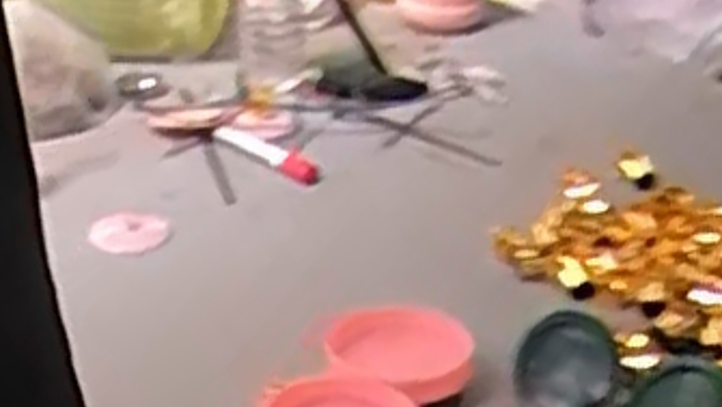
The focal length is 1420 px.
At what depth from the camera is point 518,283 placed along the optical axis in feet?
3.728

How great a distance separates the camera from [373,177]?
4.457 ft

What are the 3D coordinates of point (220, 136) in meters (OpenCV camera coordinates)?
(-0.131, -0.063, 1.334)

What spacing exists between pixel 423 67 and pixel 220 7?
0.228 meters

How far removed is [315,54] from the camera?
157.4 cm

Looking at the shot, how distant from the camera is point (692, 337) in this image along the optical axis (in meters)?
1.062

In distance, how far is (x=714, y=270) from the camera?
46.11 inches

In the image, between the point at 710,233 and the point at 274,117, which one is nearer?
the point at 710,233

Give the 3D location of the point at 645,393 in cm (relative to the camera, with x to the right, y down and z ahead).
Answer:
(19.3, 12.8, 96.9)

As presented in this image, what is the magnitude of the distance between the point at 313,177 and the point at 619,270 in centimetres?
29.8

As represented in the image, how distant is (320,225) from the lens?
1.261 m

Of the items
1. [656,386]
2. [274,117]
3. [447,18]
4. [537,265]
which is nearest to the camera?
[656,386]

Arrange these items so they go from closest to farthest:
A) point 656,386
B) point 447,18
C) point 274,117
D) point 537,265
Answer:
1. point 656,386
2. point 537,265
3. point 274,117
4. point 447,18

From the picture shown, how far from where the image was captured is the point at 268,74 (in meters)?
1.434

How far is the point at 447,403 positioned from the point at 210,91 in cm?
49.8

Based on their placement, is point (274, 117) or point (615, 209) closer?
point (615, 209)

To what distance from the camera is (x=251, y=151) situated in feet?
4.334

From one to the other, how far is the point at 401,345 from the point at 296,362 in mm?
77

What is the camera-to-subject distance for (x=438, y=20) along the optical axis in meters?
1.712

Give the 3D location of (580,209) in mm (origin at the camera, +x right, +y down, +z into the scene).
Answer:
(192, 6, 1241)

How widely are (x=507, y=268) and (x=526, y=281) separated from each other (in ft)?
0.118

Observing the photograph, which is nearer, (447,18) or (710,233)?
(710,233)

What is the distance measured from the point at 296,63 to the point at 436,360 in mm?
551
